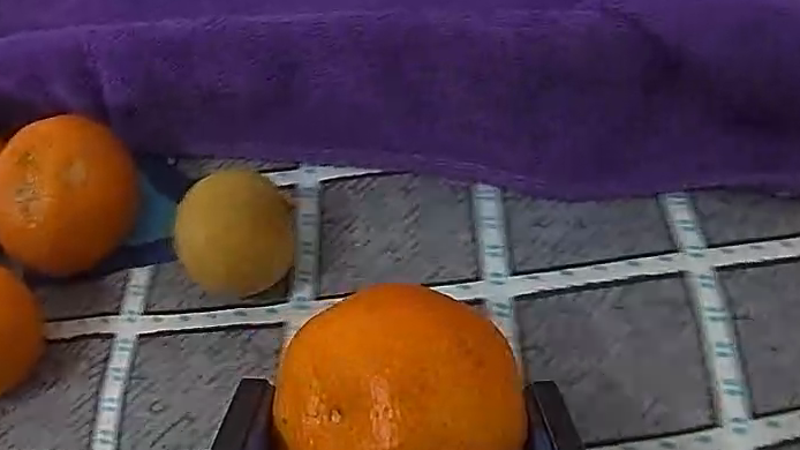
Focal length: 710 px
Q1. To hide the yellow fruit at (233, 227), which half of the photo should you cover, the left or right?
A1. left

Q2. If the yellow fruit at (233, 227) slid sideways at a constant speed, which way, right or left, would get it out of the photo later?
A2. right

